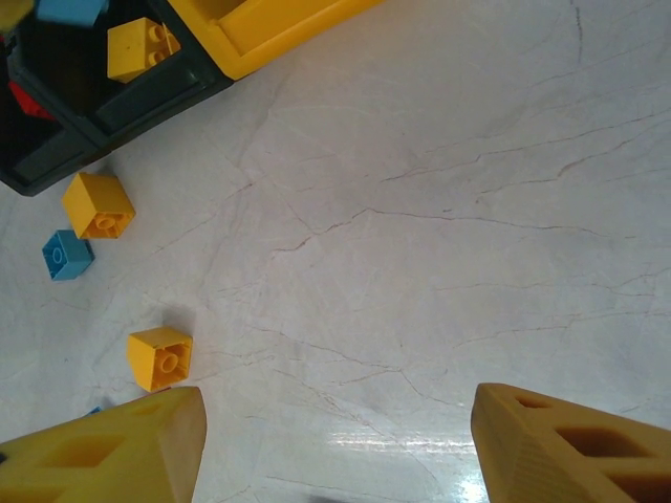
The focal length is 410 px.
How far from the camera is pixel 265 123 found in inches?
9.95

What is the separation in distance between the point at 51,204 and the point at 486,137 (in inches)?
15.20

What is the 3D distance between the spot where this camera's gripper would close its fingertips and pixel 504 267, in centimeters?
12.5

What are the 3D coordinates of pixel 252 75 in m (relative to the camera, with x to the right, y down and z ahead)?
(-0.049, -0.111, 0.257)

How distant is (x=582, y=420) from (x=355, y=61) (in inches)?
7.96

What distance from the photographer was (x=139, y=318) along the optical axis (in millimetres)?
321

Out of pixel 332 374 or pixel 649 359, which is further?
pixel 332 374

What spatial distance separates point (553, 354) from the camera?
0.583 ft

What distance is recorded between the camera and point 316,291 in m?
0.238

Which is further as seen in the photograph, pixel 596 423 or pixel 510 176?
pixel 510 176

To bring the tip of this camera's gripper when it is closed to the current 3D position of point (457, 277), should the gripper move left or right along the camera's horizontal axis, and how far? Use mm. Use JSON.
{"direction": "right", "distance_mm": 59}

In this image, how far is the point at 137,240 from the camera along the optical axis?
319 millimetres

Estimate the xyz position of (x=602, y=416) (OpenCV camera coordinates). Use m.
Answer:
(0.048, 0.029, 0.073)

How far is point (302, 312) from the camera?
0.798 feet

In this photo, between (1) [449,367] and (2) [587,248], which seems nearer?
(2) [587,248]

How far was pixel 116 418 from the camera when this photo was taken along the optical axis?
0.244 feet

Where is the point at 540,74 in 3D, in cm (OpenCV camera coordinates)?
(9.1, -7.7, 17.7)

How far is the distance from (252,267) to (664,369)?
0.210 metres

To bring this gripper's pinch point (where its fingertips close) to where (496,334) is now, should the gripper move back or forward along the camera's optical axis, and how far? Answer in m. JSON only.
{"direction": "forward", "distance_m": 0.097}

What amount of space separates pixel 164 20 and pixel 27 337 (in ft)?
1.203

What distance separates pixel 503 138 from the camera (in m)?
0.185

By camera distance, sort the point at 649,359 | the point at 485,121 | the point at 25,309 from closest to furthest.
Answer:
the point at 649,359, the point at 485,121, the point at 25,309

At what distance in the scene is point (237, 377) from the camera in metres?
0.271

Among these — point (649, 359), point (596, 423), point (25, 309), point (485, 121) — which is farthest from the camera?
point (25, 309)

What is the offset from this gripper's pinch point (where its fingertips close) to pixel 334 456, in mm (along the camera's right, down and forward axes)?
(1, 82, 143)

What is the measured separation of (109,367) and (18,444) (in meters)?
0.316

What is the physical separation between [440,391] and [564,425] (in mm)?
139
